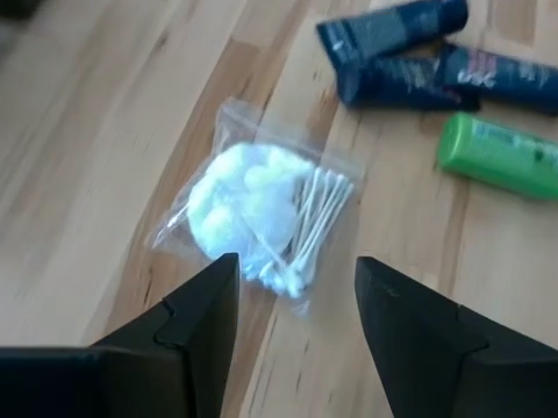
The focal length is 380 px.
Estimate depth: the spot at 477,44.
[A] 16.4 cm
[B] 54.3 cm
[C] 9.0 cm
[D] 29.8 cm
D
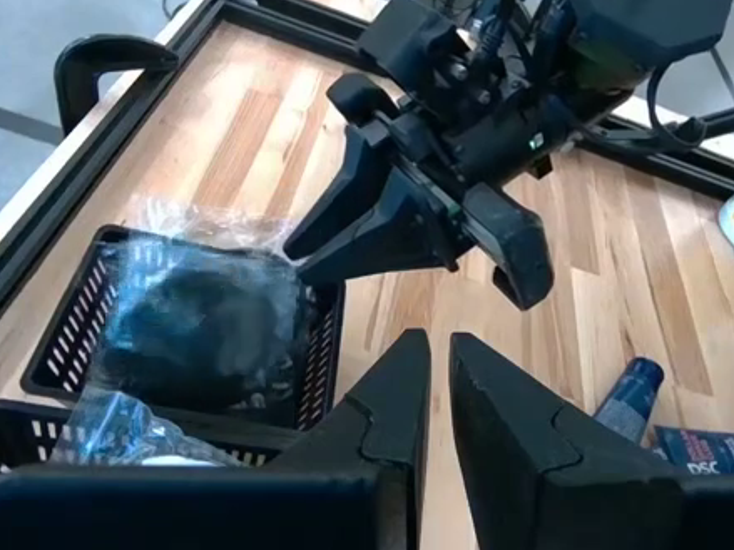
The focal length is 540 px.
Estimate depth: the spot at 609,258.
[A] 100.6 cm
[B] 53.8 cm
B
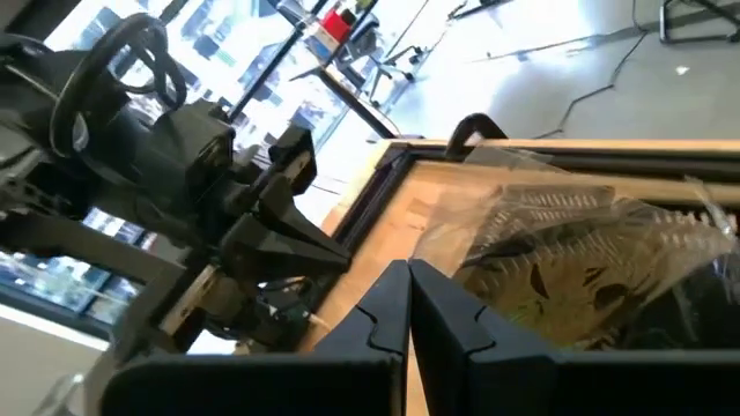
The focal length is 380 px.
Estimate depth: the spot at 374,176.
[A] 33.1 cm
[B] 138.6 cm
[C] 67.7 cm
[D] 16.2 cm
C
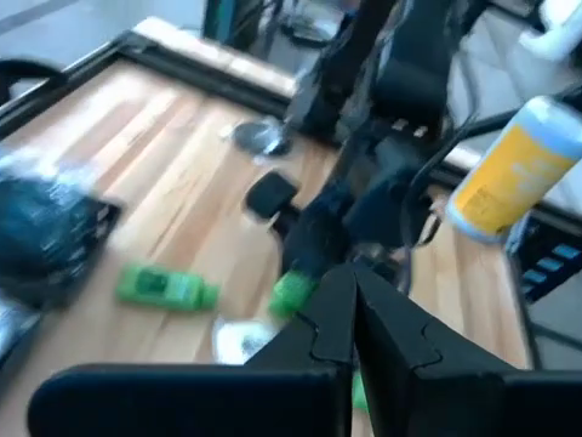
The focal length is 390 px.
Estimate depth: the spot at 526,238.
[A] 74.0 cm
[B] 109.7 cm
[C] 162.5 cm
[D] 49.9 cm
A
